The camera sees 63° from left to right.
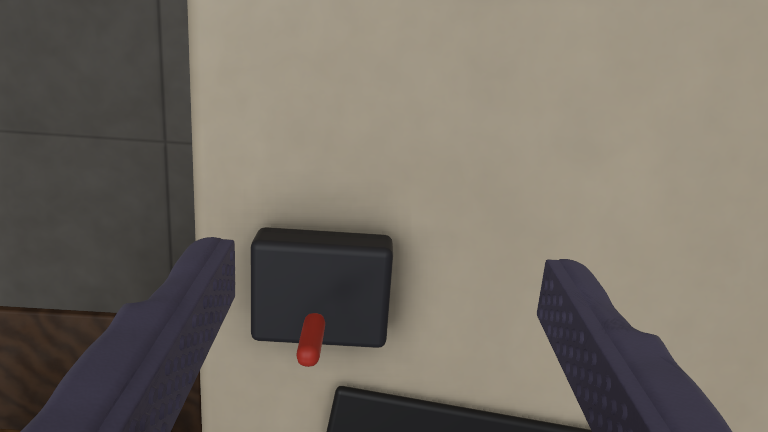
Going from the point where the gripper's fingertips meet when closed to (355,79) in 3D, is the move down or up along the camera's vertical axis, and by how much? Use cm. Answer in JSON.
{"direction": "up", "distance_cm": 11.0}

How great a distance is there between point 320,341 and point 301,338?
1.2cm

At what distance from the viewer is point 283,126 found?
1.446 feet

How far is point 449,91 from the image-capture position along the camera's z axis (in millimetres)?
433

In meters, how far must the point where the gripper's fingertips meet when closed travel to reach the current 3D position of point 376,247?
0.272

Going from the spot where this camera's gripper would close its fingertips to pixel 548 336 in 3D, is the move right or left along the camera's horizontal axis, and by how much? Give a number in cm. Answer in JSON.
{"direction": "right", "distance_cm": 4.0}

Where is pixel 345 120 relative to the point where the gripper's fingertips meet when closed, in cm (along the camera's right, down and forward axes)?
(-2.8, -8.3, 27.2)

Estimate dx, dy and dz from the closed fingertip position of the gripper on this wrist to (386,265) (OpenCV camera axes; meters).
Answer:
(0.000, 0.018, 0.271)

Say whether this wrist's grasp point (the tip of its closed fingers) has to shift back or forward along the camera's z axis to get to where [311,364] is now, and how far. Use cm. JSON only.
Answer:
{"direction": "forward", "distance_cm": 20.6}

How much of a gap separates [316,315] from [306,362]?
4.3 centimetres

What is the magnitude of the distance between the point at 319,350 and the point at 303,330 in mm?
22

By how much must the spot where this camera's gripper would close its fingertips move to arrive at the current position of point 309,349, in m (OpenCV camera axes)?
(-0.045, 0.063, 0.204)

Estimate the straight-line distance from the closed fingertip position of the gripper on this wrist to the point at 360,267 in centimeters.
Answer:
27.3

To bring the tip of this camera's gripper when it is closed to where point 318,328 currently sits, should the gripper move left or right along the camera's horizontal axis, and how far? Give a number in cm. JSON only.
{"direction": "left", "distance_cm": 4.2}

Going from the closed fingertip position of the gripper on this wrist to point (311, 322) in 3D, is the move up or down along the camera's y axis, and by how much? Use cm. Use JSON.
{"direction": "down", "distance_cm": 5.1}

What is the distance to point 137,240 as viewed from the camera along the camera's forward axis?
122.1cm

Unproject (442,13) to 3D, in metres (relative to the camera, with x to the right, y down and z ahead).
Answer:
(0.039, -0.134, 0.416)

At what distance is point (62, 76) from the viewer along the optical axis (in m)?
1.116

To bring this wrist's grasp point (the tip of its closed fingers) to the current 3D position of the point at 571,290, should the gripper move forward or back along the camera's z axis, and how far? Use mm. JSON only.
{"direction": "back", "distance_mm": 20}

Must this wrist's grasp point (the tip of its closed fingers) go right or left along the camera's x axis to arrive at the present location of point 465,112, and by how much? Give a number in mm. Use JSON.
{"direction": "right", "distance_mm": 55}
